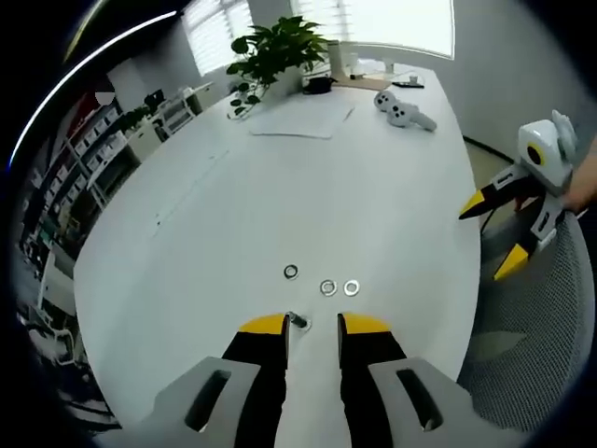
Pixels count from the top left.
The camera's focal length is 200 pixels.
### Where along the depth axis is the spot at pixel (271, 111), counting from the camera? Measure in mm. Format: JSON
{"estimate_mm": 577}

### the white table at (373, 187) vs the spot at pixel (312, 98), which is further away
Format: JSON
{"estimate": "spot at pixel (312, 98)"}

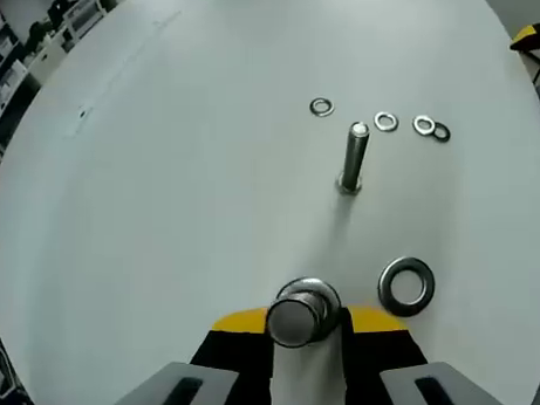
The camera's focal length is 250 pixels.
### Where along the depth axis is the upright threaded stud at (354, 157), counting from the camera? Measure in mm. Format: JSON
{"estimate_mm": 117}

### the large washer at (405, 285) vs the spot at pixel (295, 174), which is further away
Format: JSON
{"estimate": "spot at pixel (295, 174)"}

